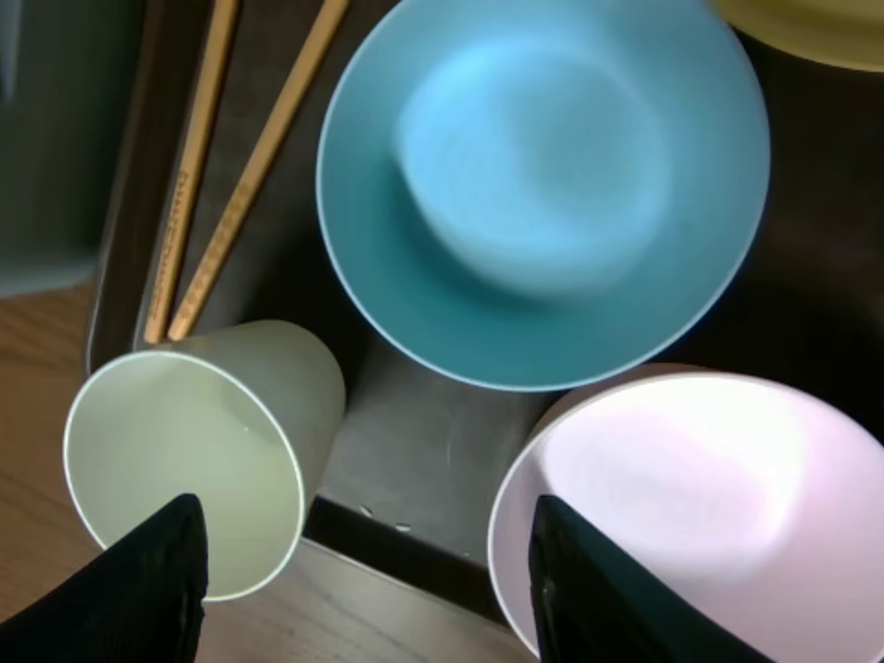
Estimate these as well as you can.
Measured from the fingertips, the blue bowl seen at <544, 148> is 16 cm away.
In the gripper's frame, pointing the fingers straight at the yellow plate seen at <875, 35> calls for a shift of 15 cm right and 8 cm up.
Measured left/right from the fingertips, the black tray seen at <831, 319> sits 16 cm right.
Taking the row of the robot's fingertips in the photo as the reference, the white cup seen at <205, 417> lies above it.
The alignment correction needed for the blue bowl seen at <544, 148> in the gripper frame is 6 cm right and 4 cm up.
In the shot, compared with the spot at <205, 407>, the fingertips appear lower.
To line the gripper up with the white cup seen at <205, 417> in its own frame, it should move 6 cm left and 6 cm down.
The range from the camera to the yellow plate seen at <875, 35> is 17 cm.
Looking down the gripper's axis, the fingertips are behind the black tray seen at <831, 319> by 11 cm.
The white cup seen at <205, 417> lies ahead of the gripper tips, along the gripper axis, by 13 cm.
